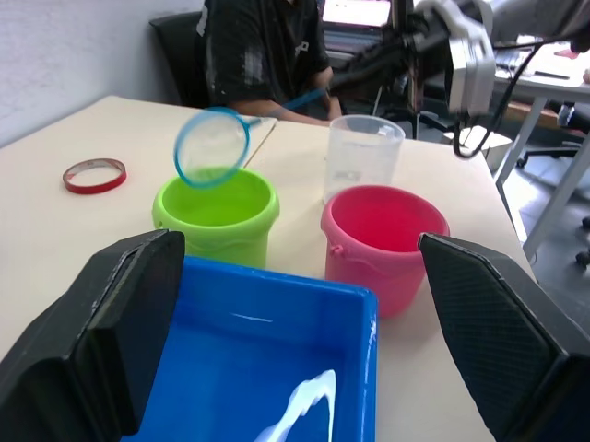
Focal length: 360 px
dist the spot at (538, 372) to the spot at (407, 200), in centimetres? Answer in JSON.
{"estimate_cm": 30.9}
Is the spot at (332, 351) located more distant from the camera compared to the spot at (407, 200)? Answer in JSON.
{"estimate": false}
How much more depth does the spot at (400, 217) have than the spot at (538, 372), in centimetres? Answer in JSON.
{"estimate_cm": 30.8}
Tell me how far into the scene the spot at (107, 295) sits, measured from the camera. Answer in centimetres. Answer in JSON.
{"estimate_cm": 6.1}
